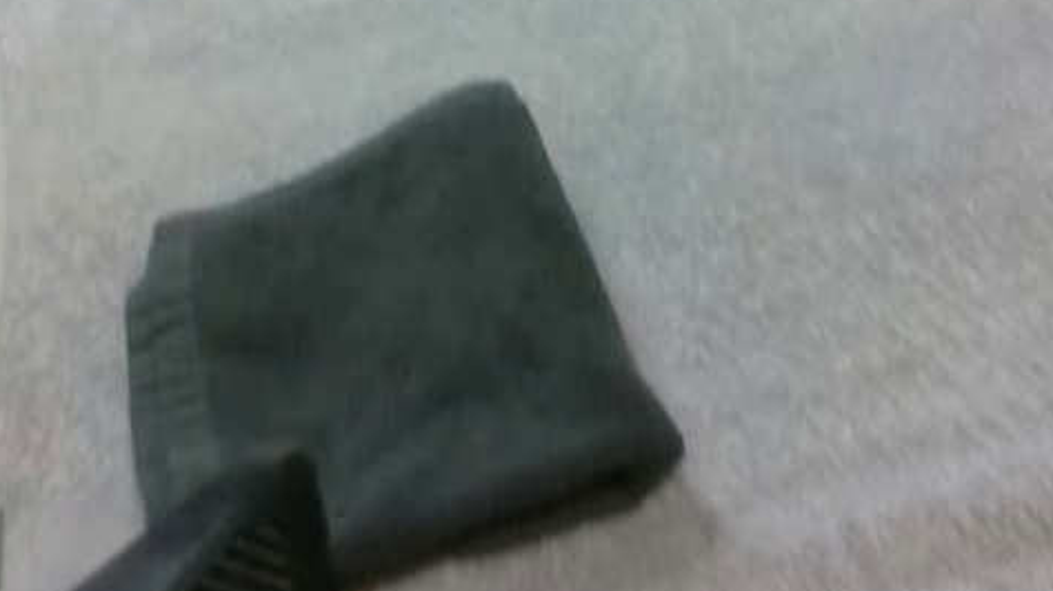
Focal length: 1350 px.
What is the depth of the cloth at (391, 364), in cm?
39.1
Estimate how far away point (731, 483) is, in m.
0.385
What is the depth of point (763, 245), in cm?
44.1
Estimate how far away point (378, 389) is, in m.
0.402
